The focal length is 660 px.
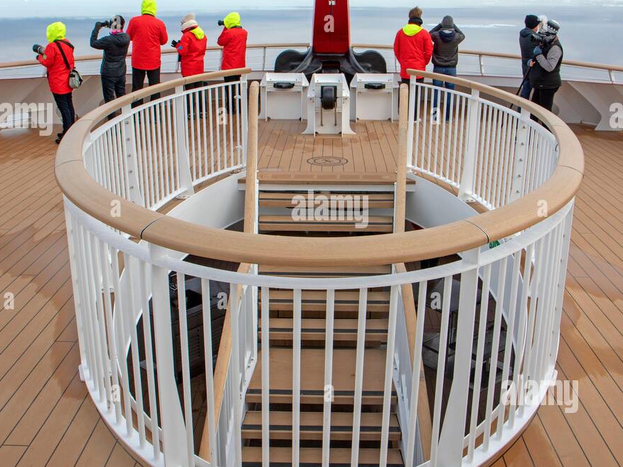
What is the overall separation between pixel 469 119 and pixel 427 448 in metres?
3.06

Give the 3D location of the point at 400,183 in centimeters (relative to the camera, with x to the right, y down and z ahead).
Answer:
(88, -50, 654)

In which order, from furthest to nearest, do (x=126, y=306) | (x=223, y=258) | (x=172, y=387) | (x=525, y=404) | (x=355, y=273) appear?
1. (x=355, y=273)
2. (x=126, y=306)
3. (x=525, y=404)
4. (x=172, y=387)
5. (x=223, y=258)

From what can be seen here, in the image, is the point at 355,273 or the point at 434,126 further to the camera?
the point at 434,126

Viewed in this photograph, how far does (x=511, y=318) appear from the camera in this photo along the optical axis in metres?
2.42

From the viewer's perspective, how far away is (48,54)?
344 inches

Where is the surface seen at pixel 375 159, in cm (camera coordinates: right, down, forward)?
(82, -94, 841)

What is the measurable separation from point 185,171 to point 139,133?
109cm

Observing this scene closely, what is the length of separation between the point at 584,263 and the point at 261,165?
4059 mm

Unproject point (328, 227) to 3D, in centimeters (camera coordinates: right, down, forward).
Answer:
(19, -7, 729)

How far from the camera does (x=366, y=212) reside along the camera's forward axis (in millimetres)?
7364

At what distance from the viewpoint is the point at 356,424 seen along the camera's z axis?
95.1 inches

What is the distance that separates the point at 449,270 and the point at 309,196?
17.1 ft

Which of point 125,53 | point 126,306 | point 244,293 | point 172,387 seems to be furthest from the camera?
point 125,53

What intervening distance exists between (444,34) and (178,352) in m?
6.62

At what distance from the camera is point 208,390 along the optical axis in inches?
111

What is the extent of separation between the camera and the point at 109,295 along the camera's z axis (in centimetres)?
277

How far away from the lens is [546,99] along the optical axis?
8830 mm

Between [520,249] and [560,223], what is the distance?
465 millimetres

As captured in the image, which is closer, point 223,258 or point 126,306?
point 223,258

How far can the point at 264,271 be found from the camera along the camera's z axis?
661cm

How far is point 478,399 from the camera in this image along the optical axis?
259cm

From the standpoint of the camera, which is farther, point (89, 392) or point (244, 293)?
point (244, 293)
